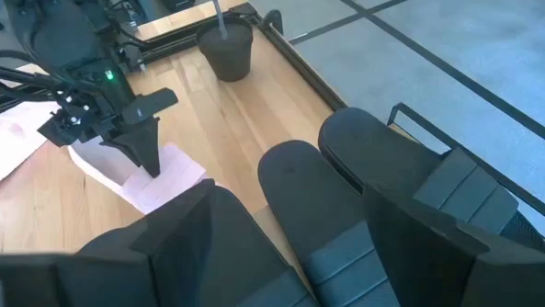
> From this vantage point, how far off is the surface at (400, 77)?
1.972 m.
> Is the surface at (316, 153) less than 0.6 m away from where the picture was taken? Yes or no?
Yes.
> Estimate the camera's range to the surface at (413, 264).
0.076 m.
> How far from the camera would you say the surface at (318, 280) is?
0.230 m.
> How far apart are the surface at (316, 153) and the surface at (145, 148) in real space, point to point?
0.211 m.
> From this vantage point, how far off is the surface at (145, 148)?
0.365 m.
